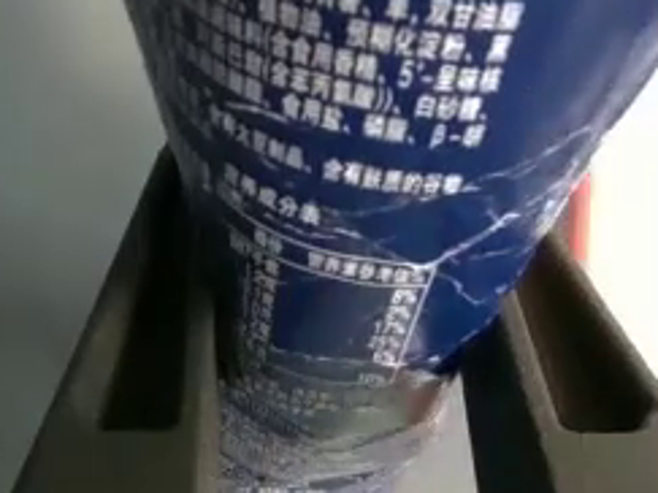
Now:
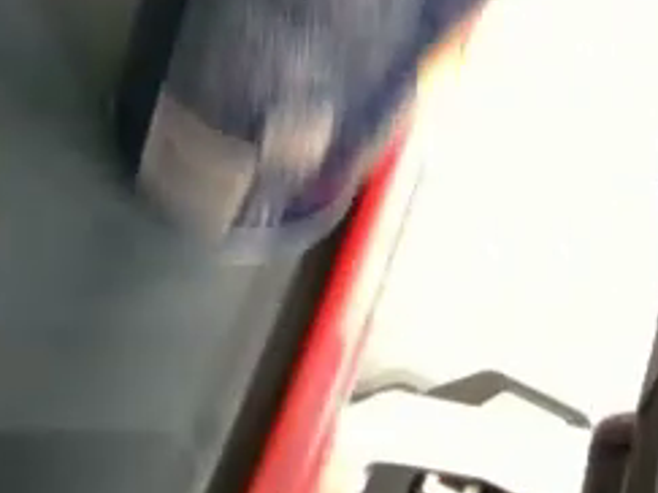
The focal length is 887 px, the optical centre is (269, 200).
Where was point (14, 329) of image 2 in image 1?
out of view
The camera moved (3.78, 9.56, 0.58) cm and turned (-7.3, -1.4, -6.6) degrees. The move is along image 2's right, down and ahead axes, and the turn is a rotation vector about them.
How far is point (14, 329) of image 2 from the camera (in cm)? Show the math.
Same point in image 1: out of view, so can't triangulate
Depth ≈ 19.6 cm
